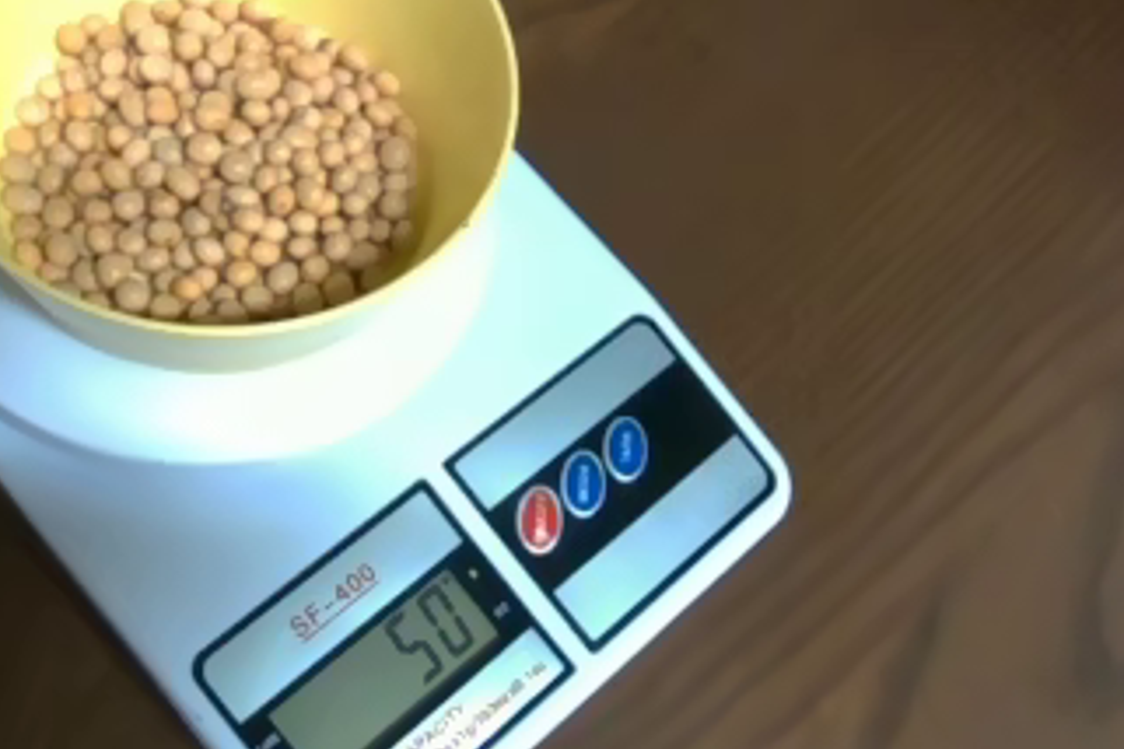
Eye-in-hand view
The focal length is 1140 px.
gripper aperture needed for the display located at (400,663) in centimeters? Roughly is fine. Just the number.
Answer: 2
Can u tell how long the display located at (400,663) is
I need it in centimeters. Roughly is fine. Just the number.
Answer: 5
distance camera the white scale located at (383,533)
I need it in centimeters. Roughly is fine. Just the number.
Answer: 26
